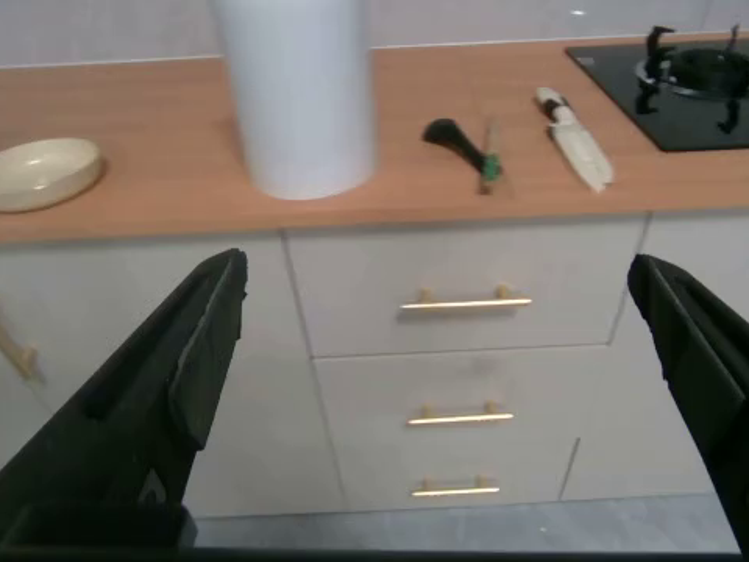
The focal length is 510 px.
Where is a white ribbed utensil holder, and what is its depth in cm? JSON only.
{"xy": [297, 94], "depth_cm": 40.4}
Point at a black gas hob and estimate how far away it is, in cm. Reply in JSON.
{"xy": [732, 78], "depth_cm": 61.4}
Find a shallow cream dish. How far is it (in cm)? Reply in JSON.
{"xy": [33, 172], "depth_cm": 52.3}
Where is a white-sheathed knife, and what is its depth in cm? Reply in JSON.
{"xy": [571, 139], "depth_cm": 52.1}
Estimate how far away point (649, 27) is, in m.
0.828
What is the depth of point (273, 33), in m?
0.376
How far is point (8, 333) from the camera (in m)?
0.559
